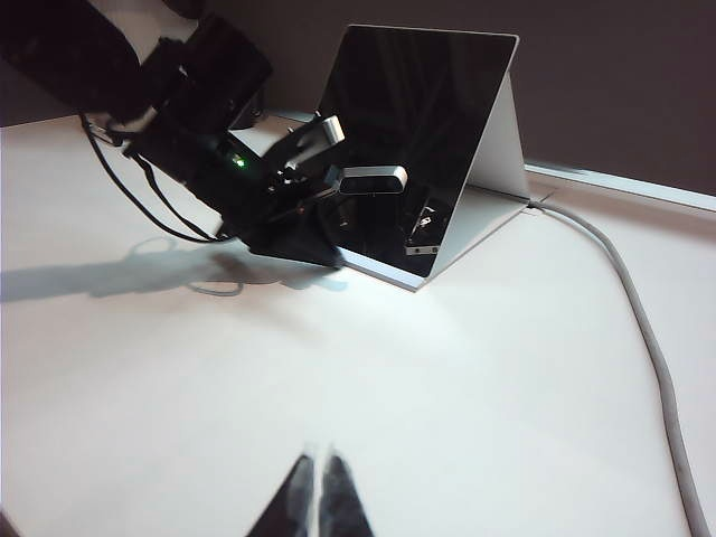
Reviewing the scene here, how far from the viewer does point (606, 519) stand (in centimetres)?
24.6

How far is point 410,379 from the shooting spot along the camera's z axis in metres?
0.331

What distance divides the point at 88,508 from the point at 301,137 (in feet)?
1.045

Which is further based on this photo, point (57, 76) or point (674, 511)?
point (57, 76)

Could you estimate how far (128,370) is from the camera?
1.094 ft

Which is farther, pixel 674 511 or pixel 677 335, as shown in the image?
pixel 677 335

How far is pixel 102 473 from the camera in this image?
263mm

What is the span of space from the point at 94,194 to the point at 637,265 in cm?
59.7

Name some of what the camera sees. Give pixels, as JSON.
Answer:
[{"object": "mirror", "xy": [431, 122]}]

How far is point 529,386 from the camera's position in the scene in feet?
1.076

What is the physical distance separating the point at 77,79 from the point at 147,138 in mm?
55

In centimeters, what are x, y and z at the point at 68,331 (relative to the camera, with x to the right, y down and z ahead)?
(-21.4, 4.6, 36.9)

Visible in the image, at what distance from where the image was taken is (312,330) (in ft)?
1.239

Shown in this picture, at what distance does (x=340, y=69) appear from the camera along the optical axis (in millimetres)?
533

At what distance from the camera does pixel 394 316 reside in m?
0.398

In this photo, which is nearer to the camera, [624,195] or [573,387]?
[573,387]

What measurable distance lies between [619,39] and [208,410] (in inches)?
23.22

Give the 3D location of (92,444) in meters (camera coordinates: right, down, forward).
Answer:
(-0.149, 0.096, 0.279)
